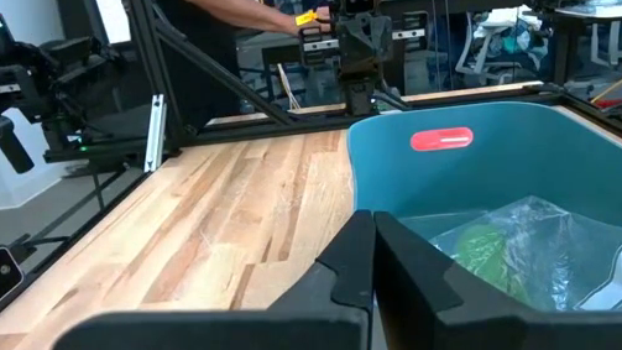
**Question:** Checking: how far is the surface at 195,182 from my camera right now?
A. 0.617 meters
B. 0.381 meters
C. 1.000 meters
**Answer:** A

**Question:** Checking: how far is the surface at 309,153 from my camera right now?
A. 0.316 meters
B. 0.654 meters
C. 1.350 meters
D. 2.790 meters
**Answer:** B

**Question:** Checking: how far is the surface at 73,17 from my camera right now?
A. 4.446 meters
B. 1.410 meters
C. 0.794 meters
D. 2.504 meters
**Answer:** D

